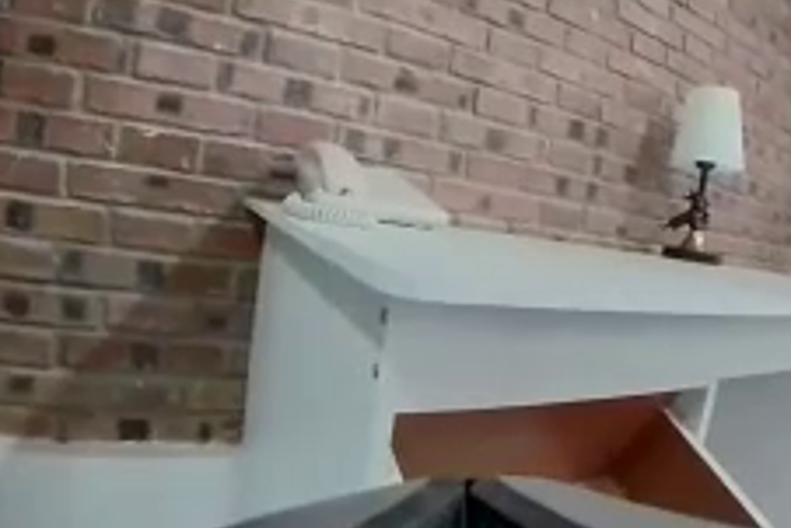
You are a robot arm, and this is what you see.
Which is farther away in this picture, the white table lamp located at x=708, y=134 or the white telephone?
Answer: the white table lamp
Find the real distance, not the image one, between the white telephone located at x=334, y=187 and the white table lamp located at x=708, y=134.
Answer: around 0.818 m
